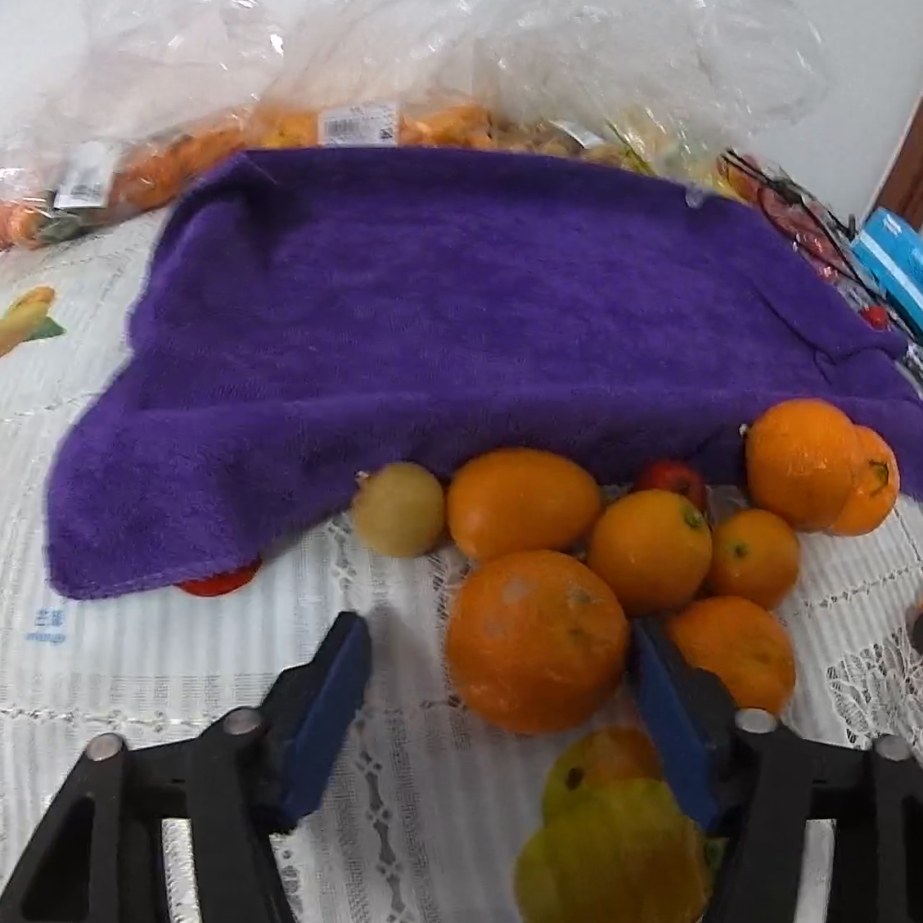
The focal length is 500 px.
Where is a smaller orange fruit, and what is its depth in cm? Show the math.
Location: (649, 548)
Endpoints: (615, 502), (691, 597)
Apparent size = sqrt((691 - 615)^2 + (597 - 502)^2) = 122 px
True size: about 3.2 cm
Distance from the camera = focal length * true size / apparent size = 500 * 3.2 / 122 = 13.1 cm
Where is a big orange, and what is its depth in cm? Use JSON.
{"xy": [535, 629], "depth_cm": 10.1}
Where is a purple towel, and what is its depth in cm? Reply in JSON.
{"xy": [335, 316], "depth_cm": 18.2}
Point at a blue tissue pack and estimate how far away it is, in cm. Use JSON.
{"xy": [889, 249], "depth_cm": 29.9}
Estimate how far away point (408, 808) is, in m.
0.101
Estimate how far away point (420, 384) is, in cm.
16.9
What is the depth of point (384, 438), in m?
0.123
